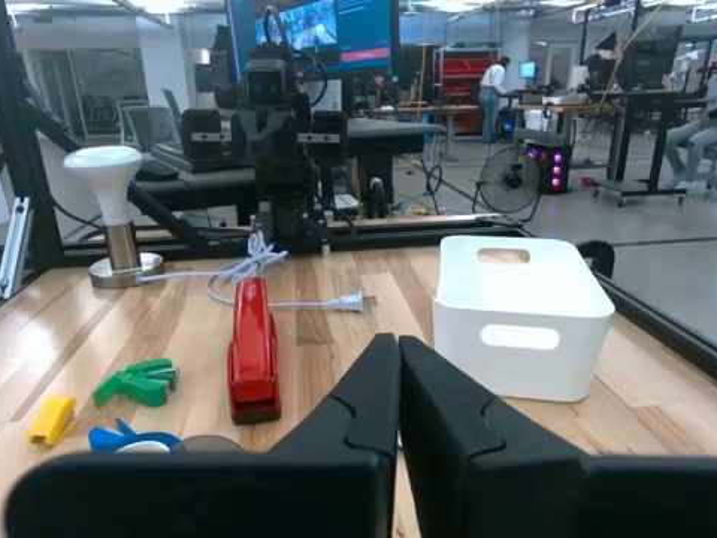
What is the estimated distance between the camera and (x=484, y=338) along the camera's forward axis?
408mm

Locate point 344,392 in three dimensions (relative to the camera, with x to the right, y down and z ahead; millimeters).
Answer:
(-2, 19, 77)

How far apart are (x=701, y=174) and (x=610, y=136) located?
38.20 inches

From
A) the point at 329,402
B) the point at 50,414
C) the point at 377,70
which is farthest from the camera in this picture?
the point at 377,70

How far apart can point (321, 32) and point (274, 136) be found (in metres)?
0.652

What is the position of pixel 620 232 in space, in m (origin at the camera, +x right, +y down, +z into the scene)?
(2.064, -0.288, 3.862)

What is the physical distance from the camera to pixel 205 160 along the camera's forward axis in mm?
599

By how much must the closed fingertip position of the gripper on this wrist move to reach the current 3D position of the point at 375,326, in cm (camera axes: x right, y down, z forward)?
(0.9, 4.2, 41.8)

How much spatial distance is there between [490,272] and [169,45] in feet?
12.683

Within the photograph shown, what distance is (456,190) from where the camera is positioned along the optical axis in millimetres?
3945

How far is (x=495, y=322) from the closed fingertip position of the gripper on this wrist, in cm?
29.4

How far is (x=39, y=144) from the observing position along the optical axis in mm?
674

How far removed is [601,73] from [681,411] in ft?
15.412

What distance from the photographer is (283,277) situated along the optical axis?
2.185 feet

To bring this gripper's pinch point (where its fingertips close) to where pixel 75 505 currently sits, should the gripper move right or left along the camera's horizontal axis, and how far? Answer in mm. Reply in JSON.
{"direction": "left", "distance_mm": 30}

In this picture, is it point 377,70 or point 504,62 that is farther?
point 504,62

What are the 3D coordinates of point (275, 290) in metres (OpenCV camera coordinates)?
(-0.105, 0.028, 0.621)

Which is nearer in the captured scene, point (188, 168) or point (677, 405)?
point (677, 405)

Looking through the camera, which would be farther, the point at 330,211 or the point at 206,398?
the point at 330,211

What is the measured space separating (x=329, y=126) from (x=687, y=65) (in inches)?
200.30

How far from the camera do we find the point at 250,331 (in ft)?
1.359

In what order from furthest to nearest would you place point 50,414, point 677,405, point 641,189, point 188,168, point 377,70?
point 641,189 > point 188,168 > point 377,70 > point 677,405 > point 50,414

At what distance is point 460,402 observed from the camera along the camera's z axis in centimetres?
7.3

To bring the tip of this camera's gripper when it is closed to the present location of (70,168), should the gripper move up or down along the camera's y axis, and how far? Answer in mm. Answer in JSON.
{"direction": "up", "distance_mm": 140}

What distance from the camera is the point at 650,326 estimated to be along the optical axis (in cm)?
50.0

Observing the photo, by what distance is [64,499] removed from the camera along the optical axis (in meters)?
0.036

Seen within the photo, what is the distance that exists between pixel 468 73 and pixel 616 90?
1303mm
